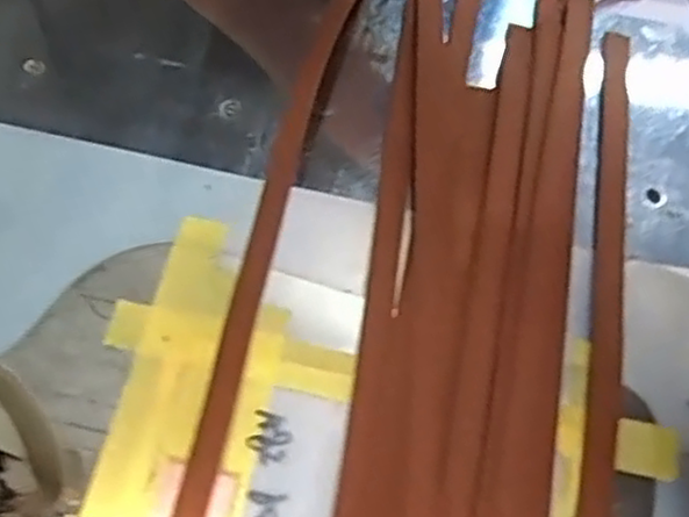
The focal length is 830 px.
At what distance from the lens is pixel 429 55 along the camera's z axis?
0.485 m

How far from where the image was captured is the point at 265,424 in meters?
0.394

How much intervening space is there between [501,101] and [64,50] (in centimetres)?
25.7

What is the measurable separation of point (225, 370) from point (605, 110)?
0.259 meters

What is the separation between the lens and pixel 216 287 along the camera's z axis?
418mm

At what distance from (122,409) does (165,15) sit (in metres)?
0.247

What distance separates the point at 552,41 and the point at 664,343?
192 millimetres

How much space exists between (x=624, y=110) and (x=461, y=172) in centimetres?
10.3

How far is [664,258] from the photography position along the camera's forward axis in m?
0.439

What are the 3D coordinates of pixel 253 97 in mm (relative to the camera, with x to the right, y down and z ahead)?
(-52, -93, 477)

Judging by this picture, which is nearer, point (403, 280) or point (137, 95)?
point (403, 280)

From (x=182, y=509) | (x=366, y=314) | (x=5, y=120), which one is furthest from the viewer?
(x=5, y=120)

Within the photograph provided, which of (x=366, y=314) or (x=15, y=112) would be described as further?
(x=15, y=112)

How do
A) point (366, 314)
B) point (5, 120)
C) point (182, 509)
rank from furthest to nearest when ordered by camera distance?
point (5, 120) > point (366, 314) > point (182, 509)

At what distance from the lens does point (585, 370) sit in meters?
0.408

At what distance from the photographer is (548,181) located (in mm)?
458

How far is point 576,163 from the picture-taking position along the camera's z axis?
0.463m

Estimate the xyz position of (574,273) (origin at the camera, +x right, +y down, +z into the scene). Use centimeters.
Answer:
(12.0, 0.8, 43.4)

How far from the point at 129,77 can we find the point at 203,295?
5.83 inches

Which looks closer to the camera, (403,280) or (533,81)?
(403,280)

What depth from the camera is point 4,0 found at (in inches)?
19.36

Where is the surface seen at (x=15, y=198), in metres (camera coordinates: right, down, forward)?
(-0.179, -0.033, 0.449)

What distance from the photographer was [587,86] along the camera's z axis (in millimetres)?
480
